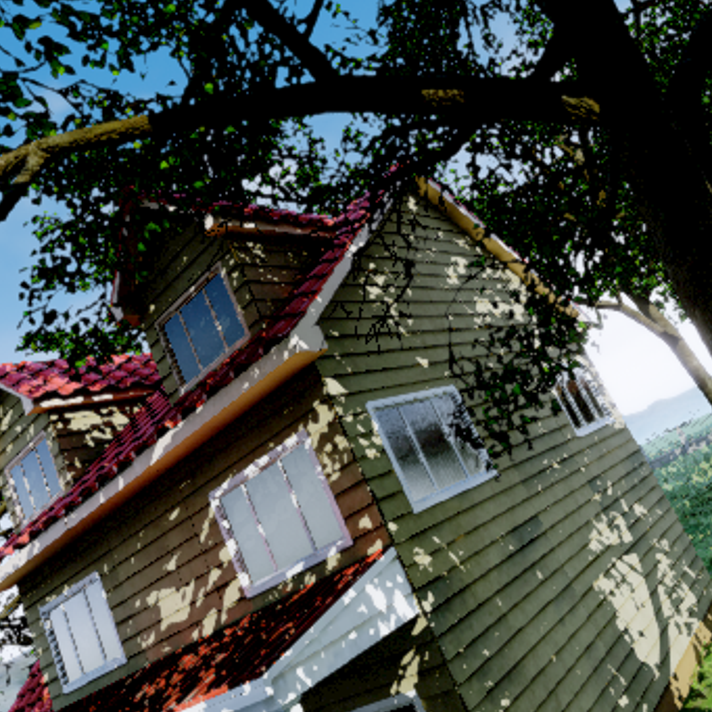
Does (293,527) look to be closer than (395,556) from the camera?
No

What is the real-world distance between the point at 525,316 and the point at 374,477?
241 inches

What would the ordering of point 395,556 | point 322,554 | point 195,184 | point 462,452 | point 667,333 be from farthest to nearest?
point 667,333
point 462,452
point 322,554
point 395,556
point 195,184

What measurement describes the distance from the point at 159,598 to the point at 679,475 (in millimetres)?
30419

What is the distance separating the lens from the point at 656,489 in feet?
41.5

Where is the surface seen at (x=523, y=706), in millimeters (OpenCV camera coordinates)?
(1844, 3807, 7219)

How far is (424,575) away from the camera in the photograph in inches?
284

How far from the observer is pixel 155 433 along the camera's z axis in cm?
875

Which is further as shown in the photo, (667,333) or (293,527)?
(667,333)

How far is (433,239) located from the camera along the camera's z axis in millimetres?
11335

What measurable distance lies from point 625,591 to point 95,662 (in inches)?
323

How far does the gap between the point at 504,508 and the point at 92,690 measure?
7.06 m

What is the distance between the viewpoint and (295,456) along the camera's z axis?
8.07 m

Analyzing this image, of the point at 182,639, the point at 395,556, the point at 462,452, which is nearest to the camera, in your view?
the point at 395,556

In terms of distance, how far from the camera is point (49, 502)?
11675mm

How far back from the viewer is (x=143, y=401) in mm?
12703

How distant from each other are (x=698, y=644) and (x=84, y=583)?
32.6ft

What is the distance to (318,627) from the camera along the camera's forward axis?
6.04 m

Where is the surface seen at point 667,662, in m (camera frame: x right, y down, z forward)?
(4.71, 4.63, 9.69)

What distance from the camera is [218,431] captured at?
8794 millimetres

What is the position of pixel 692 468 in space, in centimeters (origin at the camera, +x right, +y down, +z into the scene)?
(1727, 581, 3240)

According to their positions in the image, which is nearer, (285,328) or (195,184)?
(195,184)

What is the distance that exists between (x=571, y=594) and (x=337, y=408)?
429 cm
